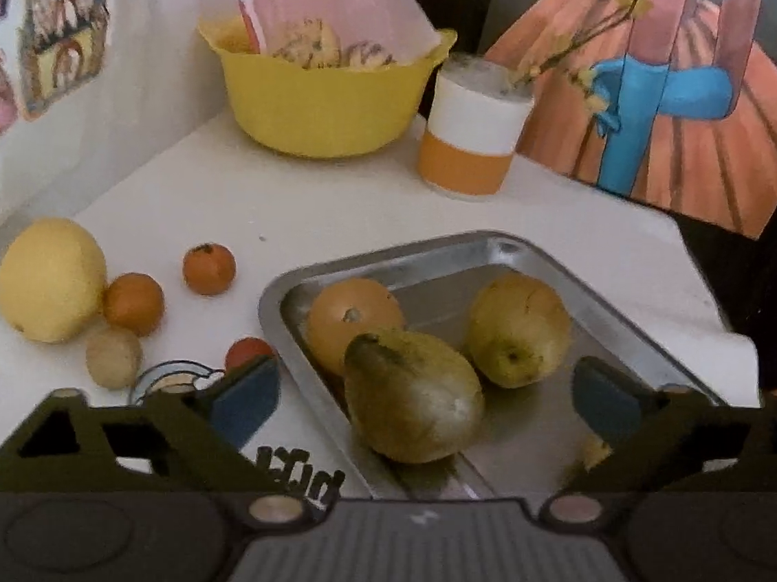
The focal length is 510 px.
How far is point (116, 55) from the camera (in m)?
0.27
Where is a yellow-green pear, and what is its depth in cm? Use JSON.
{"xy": [518, 321], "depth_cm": 23.5}
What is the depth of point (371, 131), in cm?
39.9
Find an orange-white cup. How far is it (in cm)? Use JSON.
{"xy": [477, 138], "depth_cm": 39.6}
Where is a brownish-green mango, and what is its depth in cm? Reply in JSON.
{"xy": [415, 397], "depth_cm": 17.2}
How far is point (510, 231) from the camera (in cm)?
40.0
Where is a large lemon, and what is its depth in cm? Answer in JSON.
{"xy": [51, 280], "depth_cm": 17.7}
